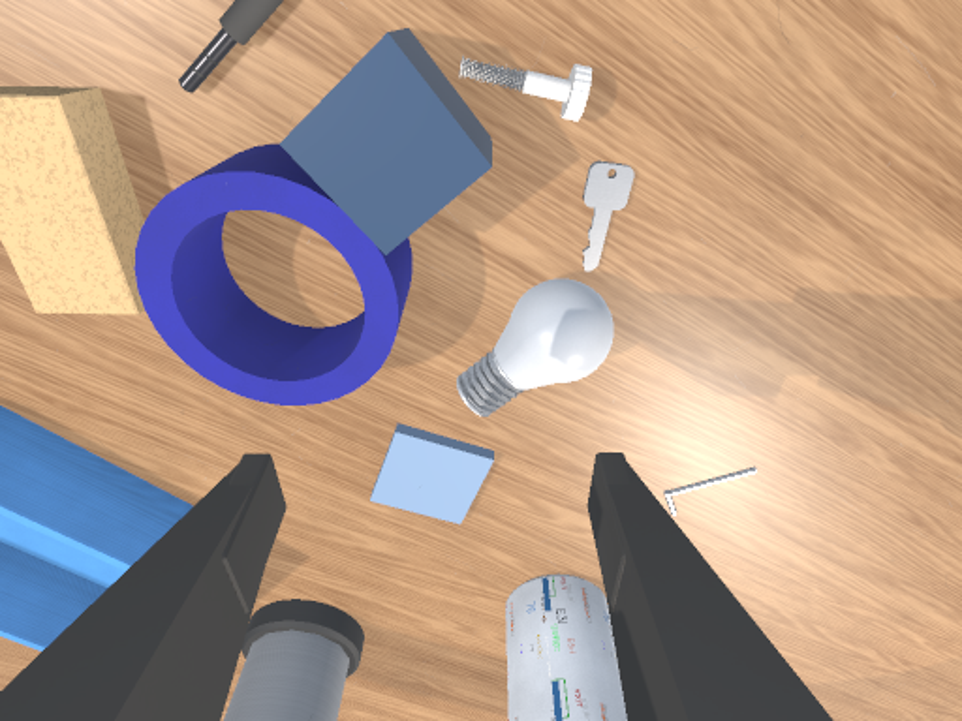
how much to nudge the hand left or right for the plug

The arm's lateral step to align the jaws with the plug is 0.081m to the left.

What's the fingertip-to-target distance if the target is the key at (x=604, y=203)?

The key at (x=604, y=203) lies roughly 0.161m from the fingertips.

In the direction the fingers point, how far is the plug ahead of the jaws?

For the fingertips to be even with the plug, the arm must advance 0.144m.

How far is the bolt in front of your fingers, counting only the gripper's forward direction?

Only counting the approach direction, the bolt is forward of the fingertip plane by 0.139m.

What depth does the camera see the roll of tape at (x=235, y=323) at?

Judging by eye, the roll of tape is 0.252m from the camera.

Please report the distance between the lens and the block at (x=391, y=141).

The block at (x=391, y=141) has a depth from the camera of 0.181m.

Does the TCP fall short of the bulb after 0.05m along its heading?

Yep.

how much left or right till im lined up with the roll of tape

Centering the tool tip on the roll of tape calls for a sideways translation of 0.103m to the left.

